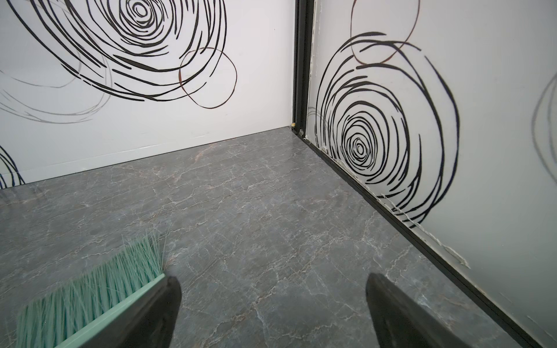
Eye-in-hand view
Query: To aim at the pale green brush, where should the TCP go, across and up or down? Reply in plain English.
Result: Move 19.9 cm to the left and 11.5 cm down.
Query: Along the approach direction, how far must the gripper still advance to reach the pale green brush? Reply in plain English.
Result: Something like 5.1 cm.
